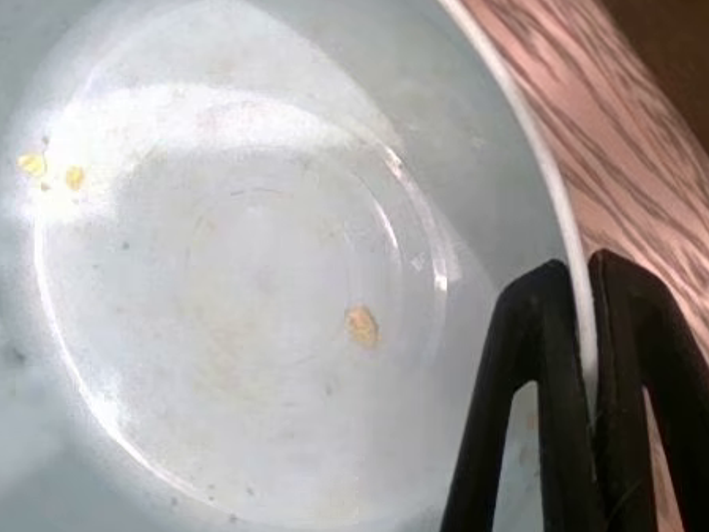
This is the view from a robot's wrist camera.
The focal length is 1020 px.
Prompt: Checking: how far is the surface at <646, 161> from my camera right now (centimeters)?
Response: 67.5

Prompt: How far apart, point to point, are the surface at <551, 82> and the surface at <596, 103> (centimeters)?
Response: 3.3

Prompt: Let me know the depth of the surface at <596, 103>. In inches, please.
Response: 26.8

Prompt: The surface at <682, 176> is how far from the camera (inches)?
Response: 26.4

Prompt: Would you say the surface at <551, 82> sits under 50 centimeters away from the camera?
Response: no

